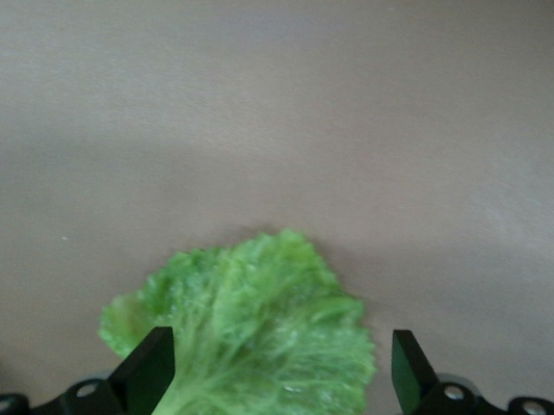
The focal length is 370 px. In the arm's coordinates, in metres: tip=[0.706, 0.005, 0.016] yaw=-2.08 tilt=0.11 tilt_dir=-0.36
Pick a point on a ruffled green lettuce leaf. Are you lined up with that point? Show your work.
Ruffled green lettuce leaf: pixel (255, 326)
Where the gripper would land: (287, 332)
Gap right in the image ≈ -0.014 m
Gap up in the image ≈ 0.003 m
Image right, in the arm's axes = (cos(yaw), sin(yaw)) = (cos(-2.08), sin(-2.08)) = (-0.487, -0.873)
Image up, in the arm's axes = (-sin(yaw), cos(yaw)) = (0.873, -0.487)
Move = gap right * image right + gap up * image up = -0.014 * (-0.487, -0.873) + 0.003 * (0.873, -0.487) = (0.009, 0.011) m
Goal = tip + move = (0.706, 0.005) + (0.009, 0.011) = (0.715, 0.016) m
Length of the move = sqrt(0.009^2 + 0.011^2) = 0.014 m
Lined up (within 0.02 m)? 0.014 < 0.02, so yes
